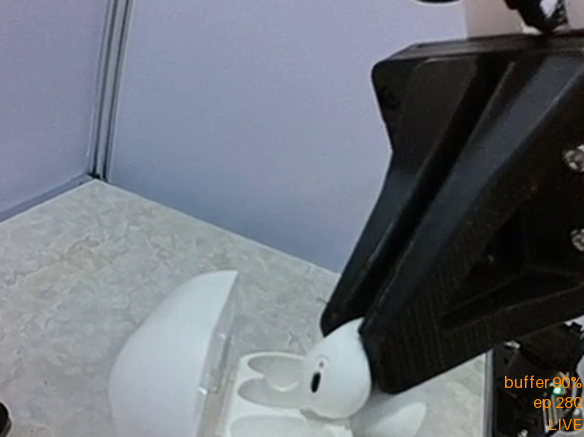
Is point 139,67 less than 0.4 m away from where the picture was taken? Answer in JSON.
{"result": false}

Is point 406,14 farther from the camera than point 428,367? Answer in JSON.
{"result": true}

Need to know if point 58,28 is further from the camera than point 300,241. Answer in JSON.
{"result": false}

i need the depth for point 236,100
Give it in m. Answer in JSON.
{"result_m": 0.835}

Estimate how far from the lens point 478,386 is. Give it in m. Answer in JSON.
{"result_m": 0.627}

